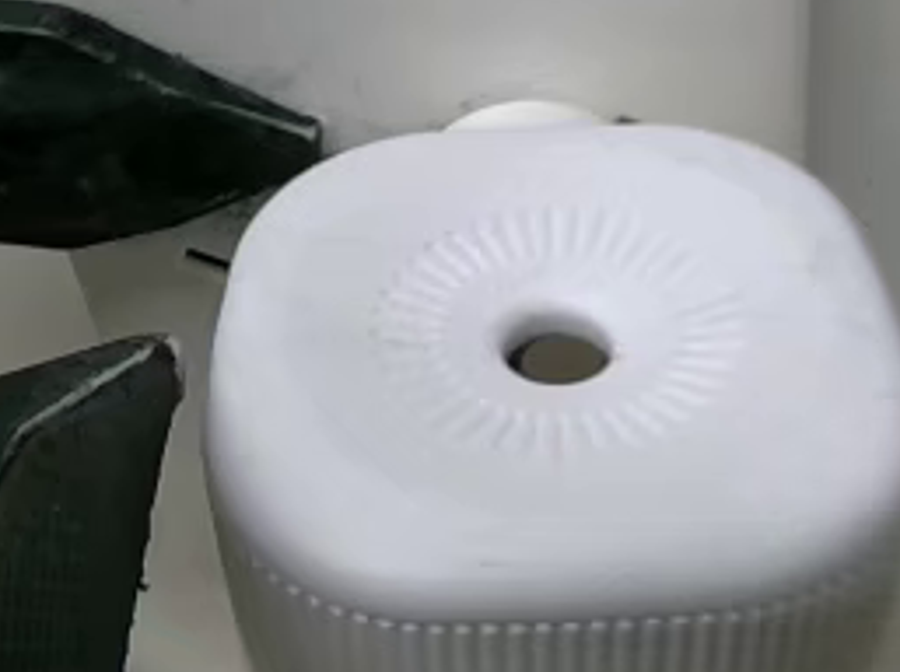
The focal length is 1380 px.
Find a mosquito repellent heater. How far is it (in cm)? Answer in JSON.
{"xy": [565, 453], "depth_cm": 9.4}
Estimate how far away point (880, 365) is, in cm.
10.0
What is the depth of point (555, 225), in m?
0.116
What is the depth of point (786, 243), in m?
0.110
